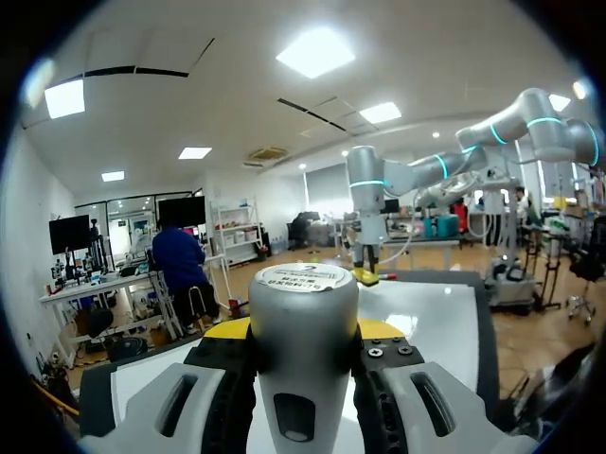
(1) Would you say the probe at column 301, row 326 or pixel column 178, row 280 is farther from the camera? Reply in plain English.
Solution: Measured from the camera, the farther of the probe at column 301, row 326 and pixel column 178, row 280 is pixel column 178, row 280.
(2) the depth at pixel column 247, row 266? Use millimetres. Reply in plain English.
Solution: The camera sees pixel column 247, row 266 at a depth of 4667 mm.
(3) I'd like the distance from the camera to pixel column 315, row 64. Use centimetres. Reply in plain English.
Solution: Pixel column 315, row 64 has a depth from the camera of 148.4 cm.
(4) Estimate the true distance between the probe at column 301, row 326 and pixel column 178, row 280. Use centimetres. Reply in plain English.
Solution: The actual distance between the probe at column 301, row 326 and pixel column 178, row 280 is close to 173.4 cm.
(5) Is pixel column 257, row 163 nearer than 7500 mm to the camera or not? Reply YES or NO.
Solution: YES.
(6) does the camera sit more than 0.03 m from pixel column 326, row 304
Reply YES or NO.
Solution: YES.
